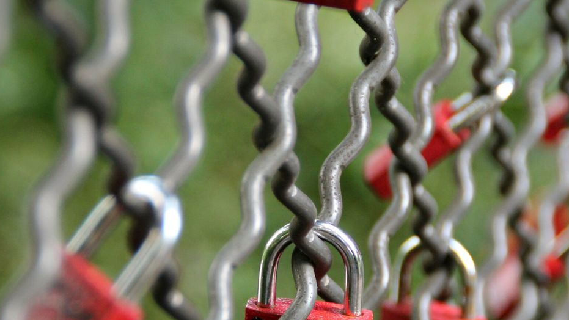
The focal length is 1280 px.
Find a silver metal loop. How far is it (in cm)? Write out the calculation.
Pixel: (152, 241)
Endpoints: (114, 289), (161, 182)
Span in pixels = √((161 − 114)² + (289 − 182)²) = 117 px
Physical span ≈ 2.9 cm
Depth = focal length × physical span / span in pixels = 1280 × 2.9 / 117 = 31.7 cm
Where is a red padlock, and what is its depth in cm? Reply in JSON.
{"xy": [95, 303], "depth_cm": 29.8}
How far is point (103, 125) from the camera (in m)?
0.30
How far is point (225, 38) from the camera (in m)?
0.33
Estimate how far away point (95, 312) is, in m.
0.30
